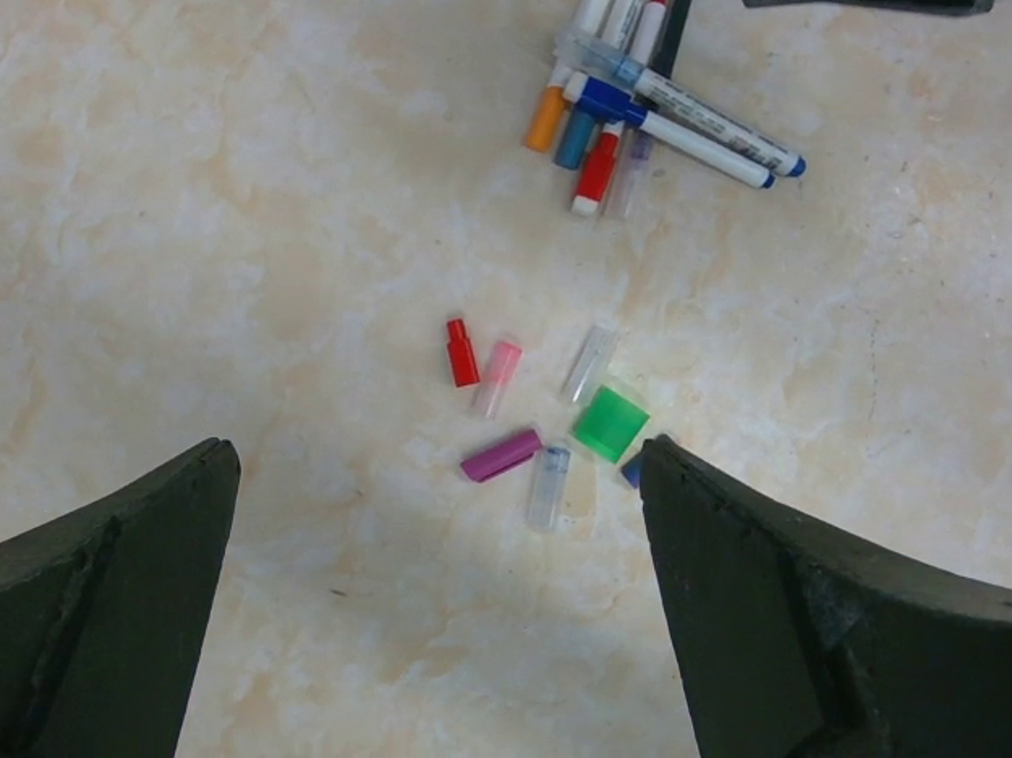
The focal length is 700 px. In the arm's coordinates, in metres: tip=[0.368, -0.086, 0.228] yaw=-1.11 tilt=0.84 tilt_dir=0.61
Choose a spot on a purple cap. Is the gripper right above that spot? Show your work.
Purple cap: pixel (512, 451)
Going straight down, the gripper lands at: (499, 391)
Error right in the picture ≈ 0.007 m
Error up in the picture ≈ -0.029 m
Picture right, in the arm's axes = (cos(yaw), sin(yaw)) = (cos(-1.11), sin(-1.11)) = (0.445, -0.896)
Picture up, in the arm's axes = (-sin(yaw), cos(yaw)) = (0.896, 0.445)
Move = error right × picture right + error up × picture up = 0.007 × (0.445, -0.896) + (-0.029) × (0.896, 0.445) = (-0.023, -0.019) m
Target = tip + move = (0.368, -0.086) + (-0.023, -0.019) = (0.345, -0.105) m
Length of the move = √((-0.023)² + (-0.019)²) = 0.030 m
Lined up (within 0.02 m)? 0.030 ≥ 0.02, so no
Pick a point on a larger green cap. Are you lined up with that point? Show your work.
Larger green cap: pixel (608, 426)
Going straight down, the gripper lands at: (499, 391)
Error right in the picture ≈ 0.054 m
Error up in the picture ≈ -0.015 m
Picture right, in the arm's axes = (cos(yaw), sin(yaw)) = (cos(-1.11), sin(-1.11)) = (0.445, -0.896)
Picture up, in the arm's axes = (-sin(yaw), cos(yaw)) = (0.896, 0.445)
Move = error right × picture right + error up × picture up = 0.054 × (0.445, -0.896) + (-0.015) × (0.896, 0.445) = (0.011, -0.055) m
Target = tip + move = (0.368, -0.086) + (0.011, -0.055) = (0.379, -0.141) m
Length of the move = √(0.011² + (-0.055)²) = 0.056 m
Lined up (within 0.02 m)? 0.056 ≥ 0.02, so no
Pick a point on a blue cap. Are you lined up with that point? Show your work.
Blue cap: pixel (578, 130)
Going straight down, the gripper lands at: (499, 391)
Error right in the picture ≈ 0.037 m
Error up in the picture ≈ 0.129 m
Picture right, in the arm's axes = (cos(yaw), sin(yaw)) = (cos(-1.11), sin(-1.11)) = (0.445, -0.896)
Picture up, in the arm's axes = (-sin(yaw), cos(yaw)) = (0.896, 0.445)
Move = error right × picture right + error up × picture up = 0.037 × (0.445, -0.896) + 0.129 × (0.896, 0.445) = (0.132, 0.024) m
Target = tip + move = (0.368, -0.086) + (0.132, 0.024) = (0.500, -0.062) m
Length of the move = √(0.132² + 0.024²) = 0.134 m
Lined up (within 0.02 m)? 0.134 ≥ 0.02, so no
